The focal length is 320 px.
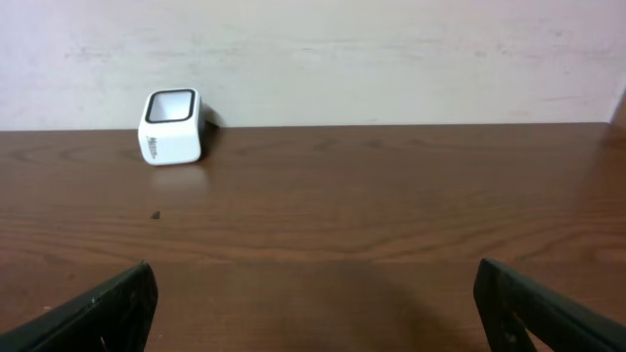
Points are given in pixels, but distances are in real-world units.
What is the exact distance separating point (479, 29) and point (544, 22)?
103 millimetres

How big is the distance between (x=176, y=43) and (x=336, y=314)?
0.51 metres

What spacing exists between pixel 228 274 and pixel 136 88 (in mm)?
447

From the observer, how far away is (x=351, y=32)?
1.731ft

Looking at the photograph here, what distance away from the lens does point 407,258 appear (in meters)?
0.32

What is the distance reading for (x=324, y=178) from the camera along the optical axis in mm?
451

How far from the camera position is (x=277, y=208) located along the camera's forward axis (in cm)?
39.6

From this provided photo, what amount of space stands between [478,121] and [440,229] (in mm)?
345

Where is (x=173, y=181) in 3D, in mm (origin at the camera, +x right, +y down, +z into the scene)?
(-197, 10, 457)

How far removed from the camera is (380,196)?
16.25 inches

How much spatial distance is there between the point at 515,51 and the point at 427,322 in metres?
0.50

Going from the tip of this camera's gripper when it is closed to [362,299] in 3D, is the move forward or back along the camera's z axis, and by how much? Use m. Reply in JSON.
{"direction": "forward", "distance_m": 0.184}

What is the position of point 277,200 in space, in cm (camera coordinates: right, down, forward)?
(-4.2, 3.4, 40.8)

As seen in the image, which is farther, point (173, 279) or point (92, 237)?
point (92, 237)

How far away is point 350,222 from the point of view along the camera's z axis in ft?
1.21

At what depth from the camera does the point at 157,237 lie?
35.5cm

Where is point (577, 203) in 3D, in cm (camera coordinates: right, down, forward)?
(32.9, 3.6, 38.6)

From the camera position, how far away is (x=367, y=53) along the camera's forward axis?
0.54 m

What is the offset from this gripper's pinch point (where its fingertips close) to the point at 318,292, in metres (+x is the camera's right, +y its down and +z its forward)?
(0.008, 0.072, 0.192)

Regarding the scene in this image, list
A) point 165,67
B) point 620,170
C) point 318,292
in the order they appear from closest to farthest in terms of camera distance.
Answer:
point 318,292 < point 620,170 < point 165,67

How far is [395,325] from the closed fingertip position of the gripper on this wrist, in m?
0.20

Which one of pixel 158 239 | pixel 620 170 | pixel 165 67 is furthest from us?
pixel 165 67

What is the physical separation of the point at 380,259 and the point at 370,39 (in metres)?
0.38

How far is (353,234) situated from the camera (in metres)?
0.35

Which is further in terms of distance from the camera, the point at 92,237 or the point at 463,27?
the point at 463,27

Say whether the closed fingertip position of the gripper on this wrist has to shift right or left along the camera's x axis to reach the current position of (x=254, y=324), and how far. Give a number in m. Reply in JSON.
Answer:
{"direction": "left", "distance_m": 0.046}

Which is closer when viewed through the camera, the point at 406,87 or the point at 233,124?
the point at 406,87
